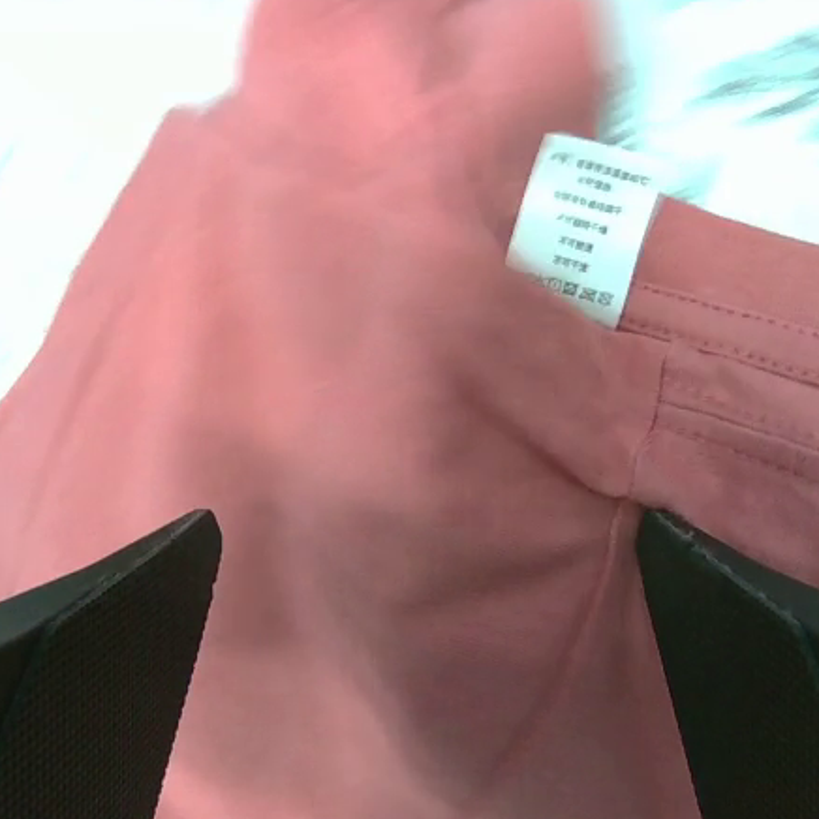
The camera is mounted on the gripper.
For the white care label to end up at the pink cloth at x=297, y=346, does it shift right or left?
left
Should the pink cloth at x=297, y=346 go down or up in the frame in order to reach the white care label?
up
